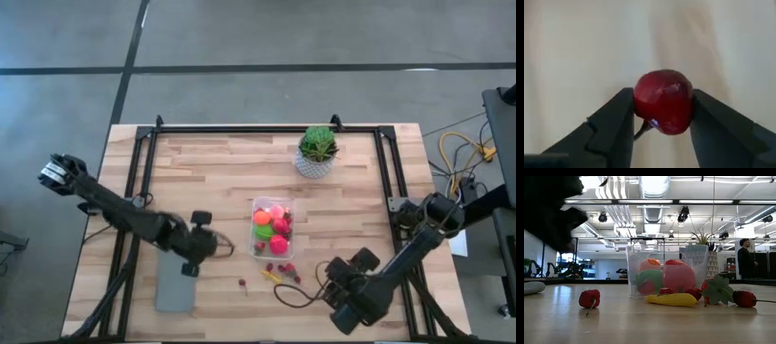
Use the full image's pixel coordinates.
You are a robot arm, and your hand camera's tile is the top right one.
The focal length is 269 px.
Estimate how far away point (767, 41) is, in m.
0.177
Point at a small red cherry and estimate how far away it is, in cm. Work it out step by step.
Position in the image: (663, 100)
Edges: (662, 70), (665, 133)
Apparent size = sqrt((665 - 662)**2 + (133 - 70)**2) = 63 px
Physical size ~ 2.3 cm
Distance from the camera = focal length * physical size / apparent size = 269 * 2.3 / 63 = 9.8 cm
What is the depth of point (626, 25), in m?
0.196
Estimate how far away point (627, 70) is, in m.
0.192
